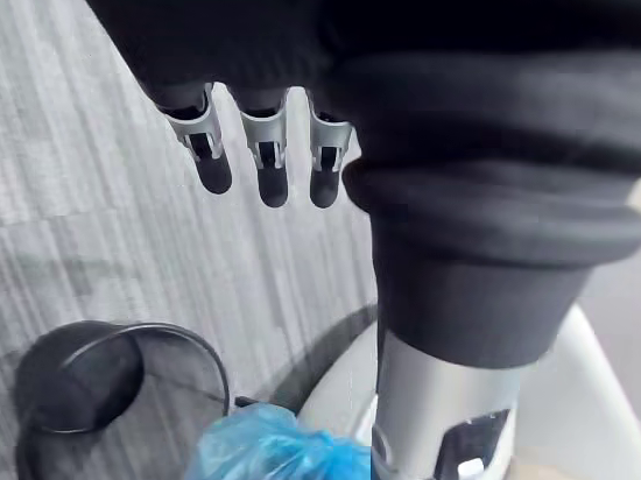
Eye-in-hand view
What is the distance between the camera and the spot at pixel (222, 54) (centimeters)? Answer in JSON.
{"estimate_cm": 7.9}
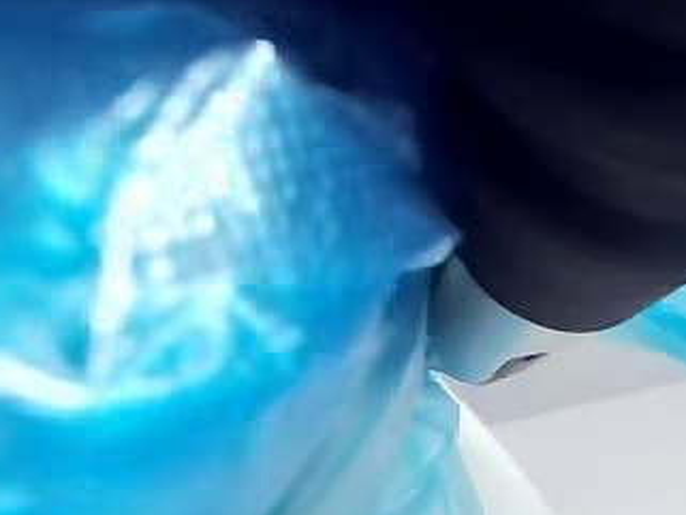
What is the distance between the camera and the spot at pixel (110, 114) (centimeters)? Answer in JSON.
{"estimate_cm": 9.6}
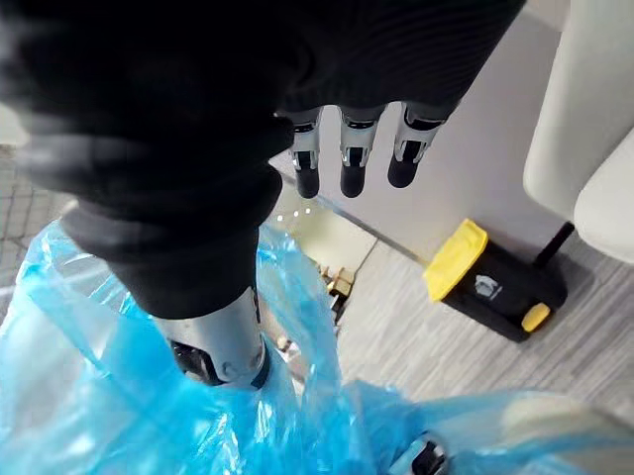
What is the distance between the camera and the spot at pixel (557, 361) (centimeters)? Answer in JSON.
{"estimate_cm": 100.2}
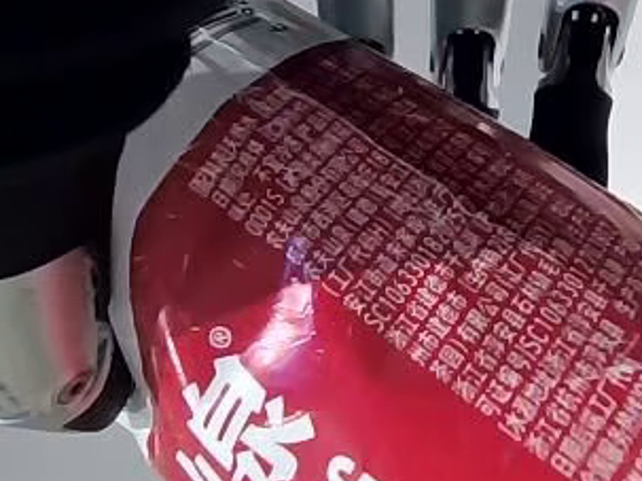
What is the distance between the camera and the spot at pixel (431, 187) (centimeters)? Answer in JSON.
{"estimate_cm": 7.7}
